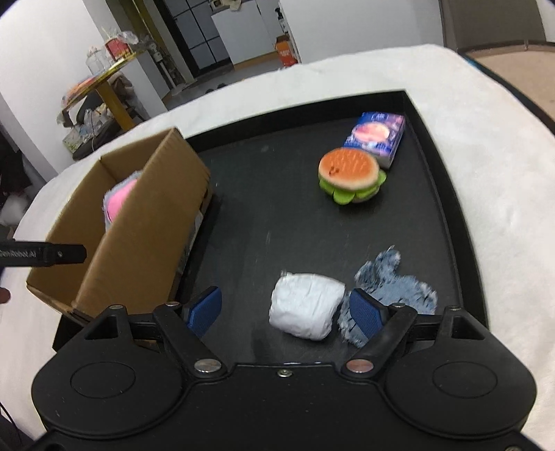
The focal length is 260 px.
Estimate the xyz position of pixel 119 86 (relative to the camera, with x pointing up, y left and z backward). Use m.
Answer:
(0.822, 0.941, -1.117)

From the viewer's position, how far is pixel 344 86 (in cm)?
36.0

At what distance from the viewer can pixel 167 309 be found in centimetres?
9.1

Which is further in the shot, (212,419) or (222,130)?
(222,130)

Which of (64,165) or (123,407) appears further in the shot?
(64,165)

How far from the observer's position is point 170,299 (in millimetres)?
184

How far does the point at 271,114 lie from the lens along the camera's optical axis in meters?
0.289

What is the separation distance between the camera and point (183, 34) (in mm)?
2153

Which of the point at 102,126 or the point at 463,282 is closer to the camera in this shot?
the point at 463,282

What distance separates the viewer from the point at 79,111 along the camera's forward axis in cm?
112.4

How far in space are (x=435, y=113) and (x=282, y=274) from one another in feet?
0.831

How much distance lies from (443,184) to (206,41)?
3.076 m

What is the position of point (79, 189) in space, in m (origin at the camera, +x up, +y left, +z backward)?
(0.044, 0.232, -0.228)

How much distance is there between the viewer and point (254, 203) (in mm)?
244

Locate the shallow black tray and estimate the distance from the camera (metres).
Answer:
(447, 208), 0.162 metres

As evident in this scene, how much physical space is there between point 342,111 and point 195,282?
0.783 ft

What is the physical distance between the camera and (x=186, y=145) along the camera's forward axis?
0.721 feet

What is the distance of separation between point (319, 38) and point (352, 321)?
1384mm

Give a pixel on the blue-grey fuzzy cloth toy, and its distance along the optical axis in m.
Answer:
(399, 284), 0.140 m
